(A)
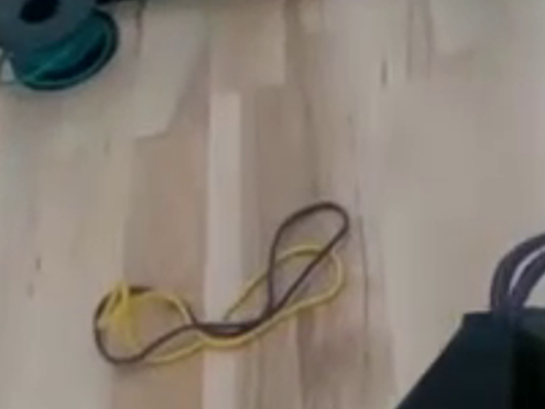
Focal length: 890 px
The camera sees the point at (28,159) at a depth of 52.1 cm.
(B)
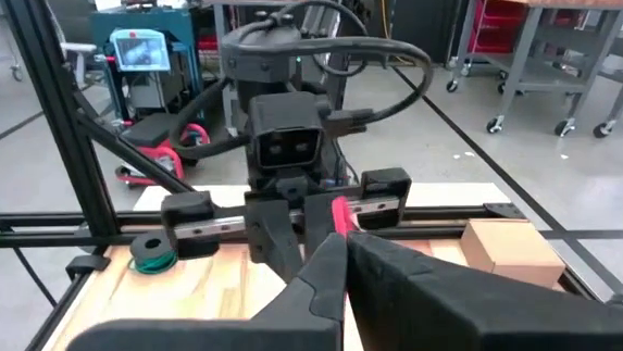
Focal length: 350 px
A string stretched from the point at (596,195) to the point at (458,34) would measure 299.0 cm.
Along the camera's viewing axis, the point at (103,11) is 202.6 cm out.
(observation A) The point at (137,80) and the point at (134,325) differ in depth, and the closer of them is the point at (134,325).
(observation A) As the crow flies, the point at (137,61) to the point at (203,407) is 23.0 cm.
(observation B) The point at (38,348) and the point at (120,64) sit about 204.6 cm from each other.
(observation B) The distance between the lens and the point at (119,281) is 52.1 cm.
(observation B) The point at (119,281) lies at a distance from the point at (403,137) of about 251.4 cm.
